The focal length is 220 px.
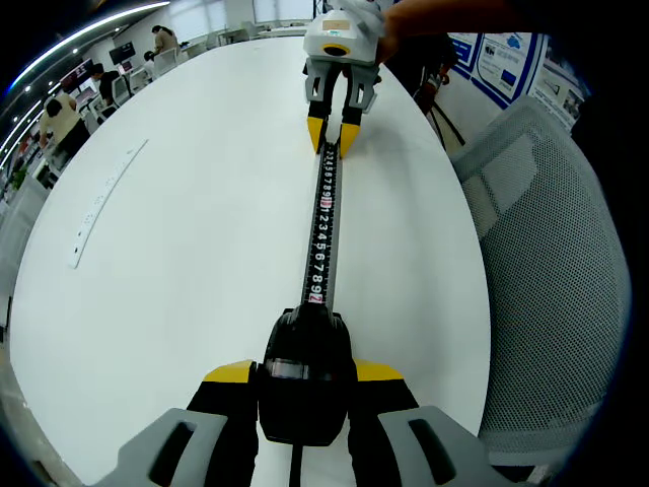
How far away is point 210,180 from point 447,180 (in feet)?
1.08

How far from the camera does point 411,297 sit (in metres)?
0.19

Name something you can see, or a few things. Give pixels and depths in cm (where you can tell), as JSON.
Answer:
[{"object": "black tape measure case", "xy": [305, 374], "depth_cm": 8.2}, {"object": "numbered blade", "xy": [322, 228], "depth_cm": 20.7}, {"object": "white power strip", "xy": [98, 204]}]

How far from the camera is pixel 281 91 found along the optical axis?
36.2 centimetres

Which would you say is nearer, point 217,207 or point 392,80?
point 217,207

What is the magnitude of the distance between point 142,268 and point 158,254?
0.096ft

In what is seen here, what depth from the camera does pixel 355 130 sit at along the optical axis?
224 millimetres

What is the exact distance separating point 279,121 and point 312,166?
0.441ft

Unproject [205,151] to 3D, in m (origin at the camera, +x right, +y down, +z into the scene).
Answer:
(-0.167, -0.163, 0.274)

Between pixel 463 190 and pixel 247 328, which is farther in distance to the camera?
pixel 463 190

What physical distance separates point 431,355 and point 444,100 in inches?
103.72

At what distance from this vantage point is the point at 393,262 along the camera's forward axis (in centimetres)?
20.0

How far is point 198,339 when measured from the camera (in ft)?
0.55

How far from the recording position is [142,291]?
0.18 m

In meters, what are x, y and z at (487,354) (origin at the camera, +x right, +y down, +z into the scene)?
(0.187, 0.105, 0.157)

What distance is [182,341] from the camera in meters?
0.17

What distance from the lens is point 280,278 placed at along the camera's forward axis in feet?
0.63

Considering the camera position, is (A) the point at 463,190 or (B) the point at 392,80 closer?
(A) the point at 463,190
